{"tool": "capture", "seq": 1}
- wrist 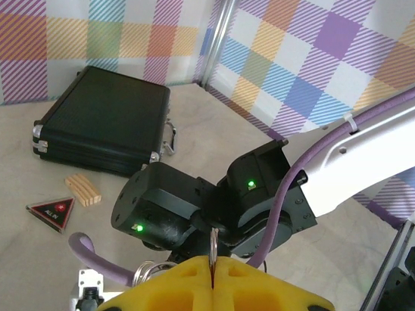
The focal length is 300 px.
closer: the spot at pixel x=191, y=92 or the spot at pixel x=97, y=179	the spot at pixel x=97, y=179
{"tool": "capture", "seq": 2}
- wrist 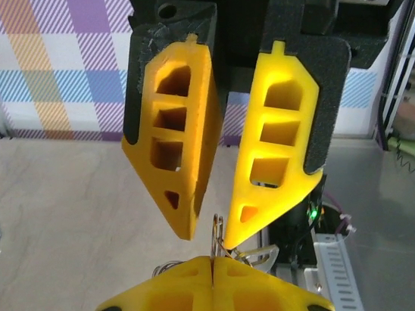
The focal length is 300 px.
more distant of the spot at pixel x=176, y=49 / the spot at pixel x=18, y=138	the spot at pixel x=18, y=138
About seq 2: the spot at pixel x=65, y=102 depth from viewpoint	32.2 inches
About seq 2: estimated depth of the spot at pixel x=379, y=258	17.8 inches
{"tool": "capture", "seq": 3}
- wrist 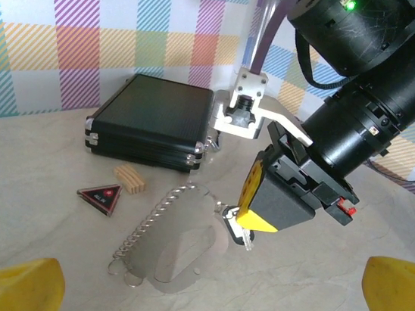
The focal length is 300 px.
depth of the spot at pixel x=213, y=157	23.9 inches
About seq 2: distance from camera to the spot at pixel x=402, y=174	24.5 inches
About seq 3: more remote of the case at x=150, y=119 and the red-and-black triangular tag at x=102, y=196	the case
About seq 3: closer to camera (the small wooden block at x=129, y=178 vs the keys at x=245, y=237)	the keys
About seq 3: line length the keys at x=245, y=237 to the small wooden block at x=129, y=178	9.9 inches
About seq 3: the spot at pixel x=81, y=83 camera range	26.6 inches
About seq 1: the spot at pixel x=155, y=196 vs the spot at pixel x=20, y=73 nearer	the spot at pixel x=155, y=196
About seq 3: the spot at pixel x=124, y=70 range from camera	28.7 inches
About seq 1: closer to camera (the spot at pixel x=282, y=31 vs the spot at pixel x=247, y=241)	the spot at pixel x=247, y=241
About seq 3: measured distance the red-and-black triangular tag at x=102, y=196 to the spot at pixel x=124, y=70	15.6 inches
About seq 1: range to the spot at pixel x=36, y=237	15.7 inches
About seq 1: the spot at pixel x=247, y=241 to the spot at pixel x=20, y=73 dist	23.9 inches
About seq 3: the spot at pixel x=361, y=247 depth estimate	18.4 inches
